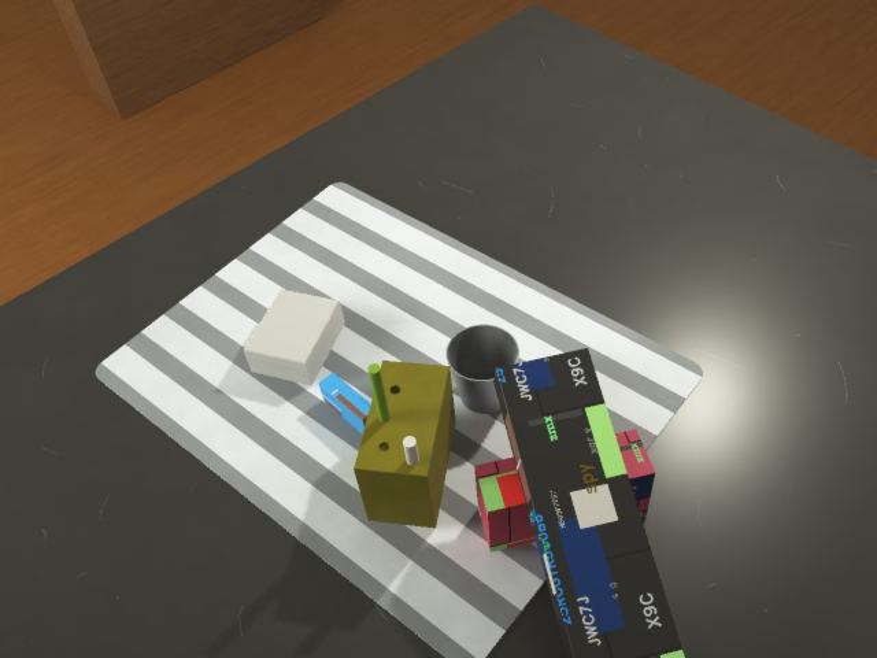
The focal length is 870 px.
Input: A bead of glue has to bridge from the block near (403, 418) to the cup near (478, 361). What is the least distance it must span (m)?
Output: 0.008 m
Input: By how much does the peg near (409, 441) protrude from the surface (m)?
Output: 0.022 m
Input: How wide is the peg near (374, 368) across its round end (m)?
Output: 0.008 m
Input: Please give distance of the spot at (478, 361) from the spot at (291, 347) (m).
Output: 0.153 m
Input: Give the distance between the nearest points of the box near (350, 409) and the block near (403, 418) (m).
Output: 0.008 m
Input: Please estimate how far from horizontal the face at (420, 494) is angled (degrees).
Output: 90 degrees
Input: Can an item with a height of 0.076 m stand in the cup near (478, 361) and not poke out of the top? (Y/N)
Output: N
